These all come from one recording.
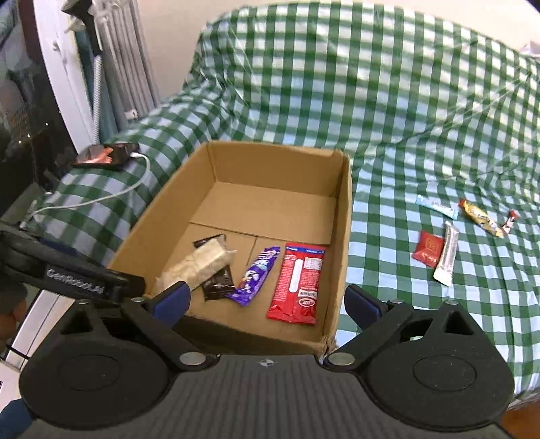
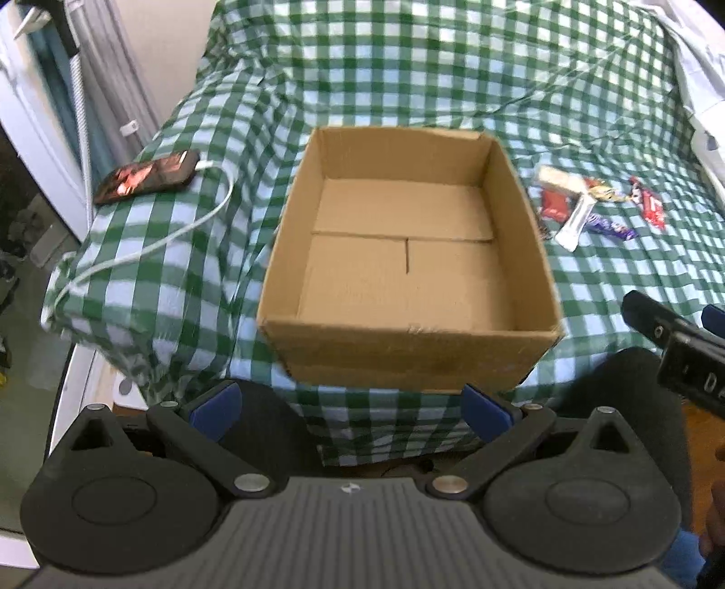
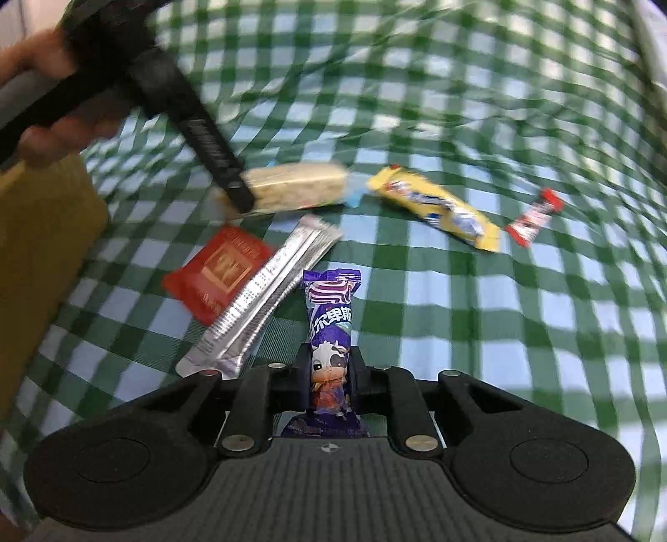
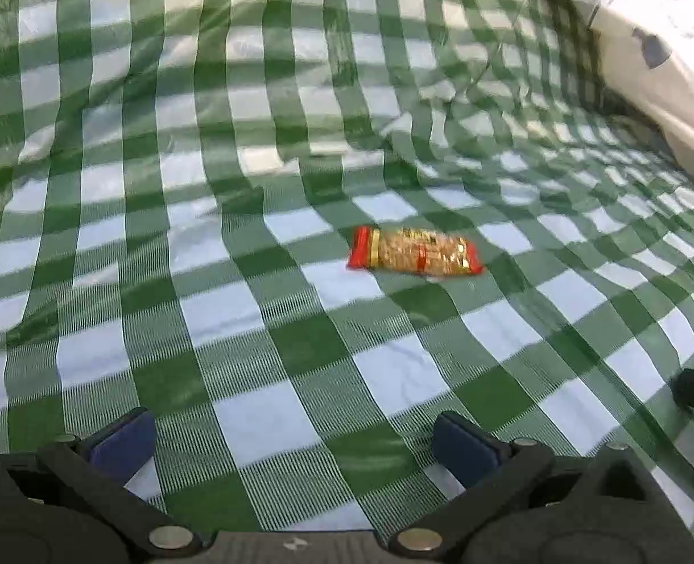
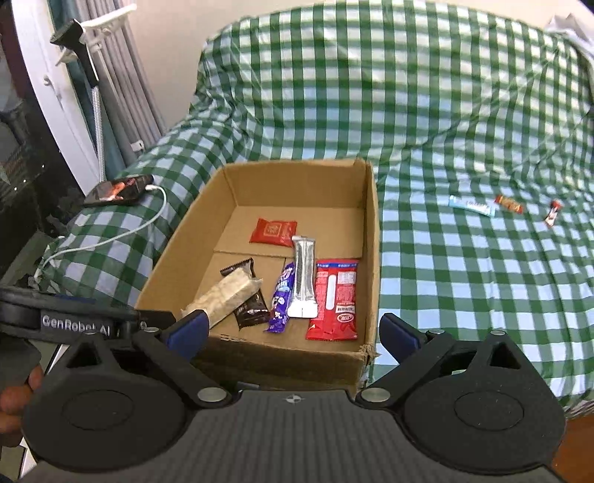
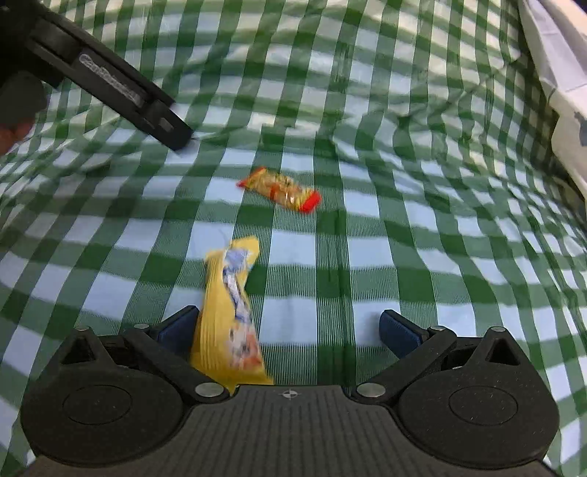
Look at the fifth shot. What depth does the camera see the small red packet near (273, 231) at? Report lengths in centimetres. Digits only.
48.3
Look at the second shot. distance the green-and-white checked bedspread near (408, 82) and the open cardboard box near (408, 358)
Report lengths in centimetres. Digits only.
62.6
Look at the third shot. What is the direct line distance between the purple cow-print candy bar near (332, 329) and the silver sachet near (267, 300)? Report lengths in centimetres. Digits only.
7.8
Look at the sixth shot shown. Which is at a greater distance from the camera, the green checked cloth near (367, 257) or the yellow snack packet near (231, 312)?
green checked cloth
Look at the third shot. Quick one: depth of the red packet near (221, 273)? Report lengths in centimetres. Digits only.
21.5
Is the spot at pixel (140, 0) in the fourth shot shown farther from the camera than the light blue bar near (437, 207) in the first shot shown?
Nope.
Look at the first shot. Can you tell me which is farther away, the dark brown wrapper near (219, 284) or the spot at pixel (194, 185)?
spot at pixel (194, 185)
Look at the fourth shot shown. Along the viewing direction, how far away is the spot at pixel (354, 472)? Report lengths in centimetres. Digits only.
12.9
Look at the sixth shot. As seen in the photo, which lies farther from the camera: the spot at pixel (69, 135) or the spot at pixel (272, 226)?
spot at pixel (69, 135)
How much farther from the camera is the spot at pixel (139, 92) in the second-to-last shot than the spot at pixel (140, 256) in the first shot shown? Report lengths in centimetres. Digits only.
50.7
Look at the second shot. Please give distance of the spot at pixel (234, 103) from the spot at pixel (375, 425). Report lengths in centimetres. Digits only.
58.2
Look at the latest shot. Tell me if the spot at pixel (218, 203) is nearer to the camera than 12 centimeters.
Nope.
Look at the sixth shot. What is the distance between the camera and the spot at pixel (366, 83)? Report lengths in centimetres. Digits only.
33.0
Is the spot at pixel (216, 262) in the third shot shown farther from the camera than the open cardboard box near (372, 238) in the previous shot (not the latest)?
Nope.
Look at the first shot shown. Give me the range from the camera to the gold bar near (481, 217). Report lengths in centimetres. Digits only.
40.9
